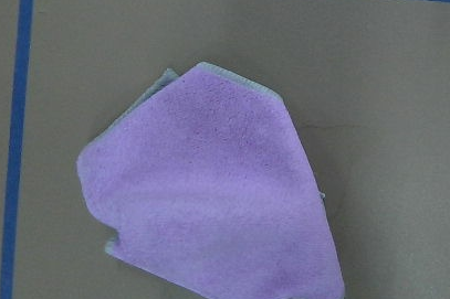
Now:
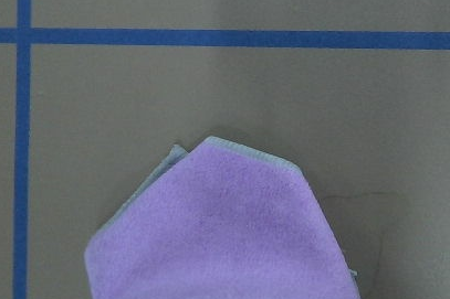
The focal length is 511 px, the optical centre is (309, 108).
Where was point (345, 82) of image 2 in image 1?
[330, 22]
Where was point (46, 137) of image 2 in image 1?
[46, 52]
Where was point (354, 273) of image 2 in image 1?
[322, 194]
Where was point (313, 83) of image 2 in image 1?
[300, 21]
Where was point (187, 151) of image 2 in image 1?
[178, 75]
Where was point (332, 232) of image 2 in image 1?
[306, 156]
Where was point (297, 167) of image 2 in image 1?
[280, 96]
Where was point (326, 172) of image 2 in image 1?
[305, 104]
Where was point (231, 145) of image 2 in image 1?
[221, 71]
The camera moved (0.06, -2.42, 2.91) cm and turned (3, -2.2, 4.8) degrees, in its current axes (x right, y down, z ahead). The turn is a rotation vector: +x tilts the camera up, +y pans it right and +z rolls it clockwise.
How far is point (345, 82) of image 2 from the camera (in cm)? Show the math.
Same point in image 1: (330, 22)
Lens distortion: small
With the camera's turn undone = (330, 22) rotated by (-3, 2.2, -4.8) degrees = (343, 47)
Shift in y = 47 - 82 = -35 px
Pixels from centre = 47 - 108 = -61 px
Depth = (focal length * move down - pixels from centre * move ahead) / shift = (511 * (-2.42) - (-61) * 2.91) / (-35) = (-1236.62 - (-177.51)) / (-35) = -1059.11 / (-35) = 30.3 cm
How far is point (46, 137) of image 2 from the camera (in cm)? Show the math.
Same point in image 1: (46, 52)
Lens distortion: small
With the camera's turn undone = (46, 52) rotated by (-3, 2.2, -4.8) degrees = (69, 101)
Shift in y = 101 - 137 = -36 px
Pixels from centre = 101 - 108 = -7 px
Depth = (focal length * move down - pixels from centre * move ahead) / shift = (511 * (-2.42) - (-7) * 2.91) / (-36) = (-1236.62 - (-20.37)) / (-36) = -1216.25 / (-36) = 33.8 cm
